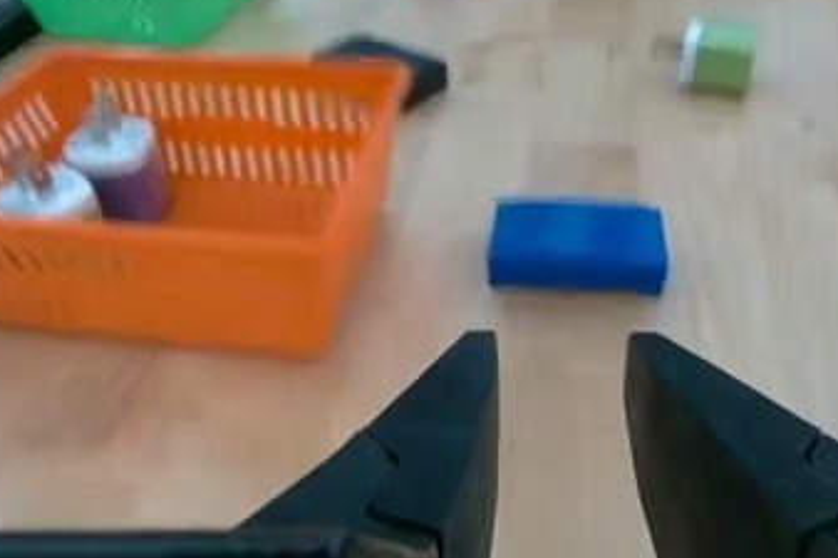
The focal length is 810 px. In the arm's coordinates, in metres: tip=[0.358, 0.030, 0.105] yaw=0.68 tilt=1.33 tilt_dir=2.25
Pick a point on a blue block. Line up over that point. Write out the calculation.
Blue block: at (581, 244)
Going straight down, the gripper lands: below the picture
Error right in the picture ≈ 0.021 m
Error up in the picture ≈ 0.149 m
Picture right, in the arm's axes = (cos(yaw), sin(yaw)) = (cos(0.68), sin(0.68)) = (0.778, 0.629)
Picture up, in the arm's axes = (-sin(yaw), cos(yaw)) = (-0.629, 0.778)
Move = error right × picture right + error up × picture up = 0.021 × (0.778, 0.629) + 0.149 × (-0.629, 0.778) = (-0.077, 0.129) m
New position = tip + move = (0.358, 0.030) + (-0.077, 0.129) = (0.281, 0.159) m
Length of the move = √((-0.077)² + 0.129²) = 0.150 m
Lined up already (within 0.02 m)? 0.150 ≥ 0.02, so no
